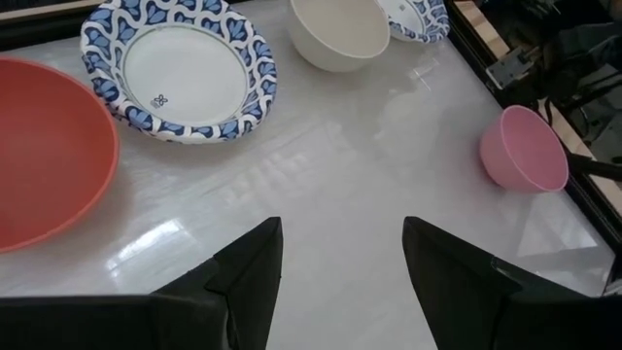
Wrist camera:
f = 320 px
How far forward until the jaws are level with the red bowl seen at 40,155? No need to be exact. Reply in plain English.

The along-axis distance from the fingertips to the red bowl seen at 40,155 works out to 0.17 meters.

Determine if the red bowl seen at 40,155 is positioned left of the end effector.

Yes.

